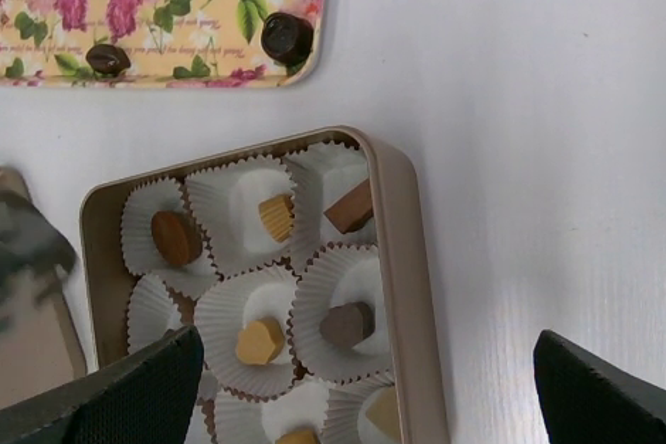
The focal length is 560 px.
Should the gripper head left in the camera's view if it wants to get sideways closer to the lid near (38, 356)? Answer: yes
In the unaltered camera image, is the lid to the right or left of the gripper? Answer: left
